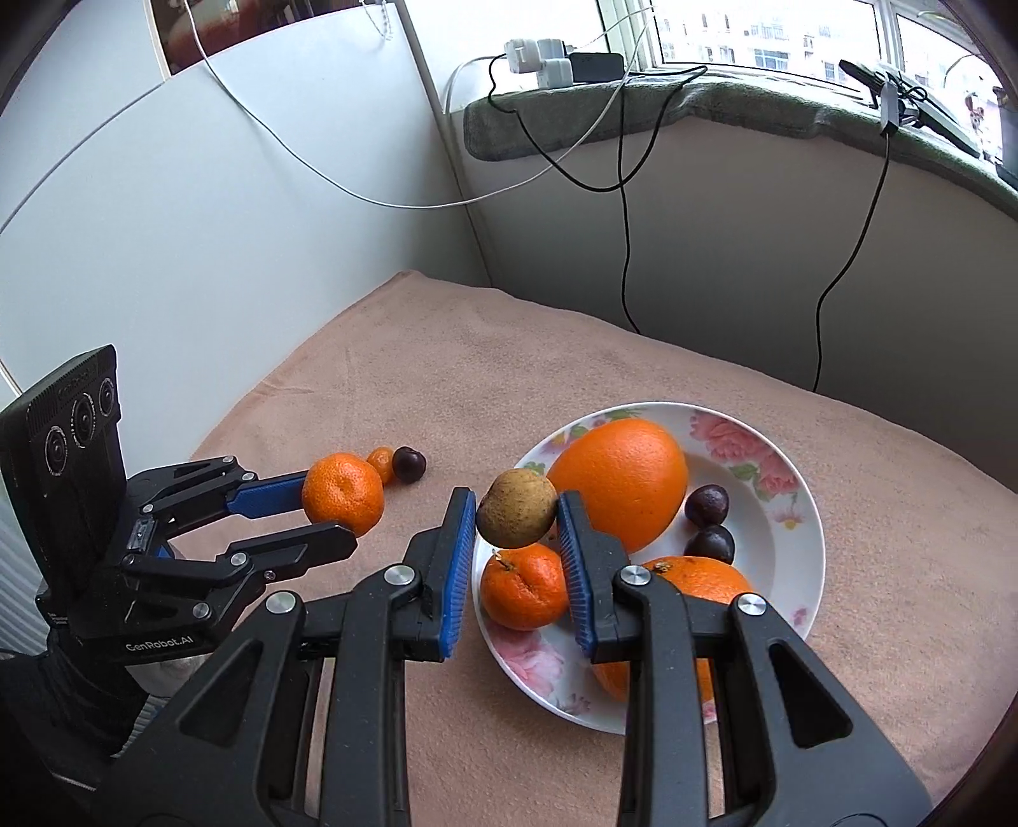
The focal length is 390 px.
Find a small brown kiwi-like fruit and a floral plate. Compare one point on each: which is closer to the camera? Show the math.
Small brown kiwi-like fruit: at (517, 506), depth ≈ 11.3 cm
Floral plate: at (772, 521), depth ≈ 16.3 cm
Depths: 11.3 < 16.3
Closer to the camera: small brown kiwi-like fruit
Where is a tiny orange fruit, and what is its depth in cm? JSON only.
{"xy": [341, 489], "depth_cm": 14.3}
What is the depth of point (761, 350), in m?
0.36
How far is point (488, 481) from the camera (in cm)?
25.0
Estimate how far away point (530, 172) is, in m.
0.42
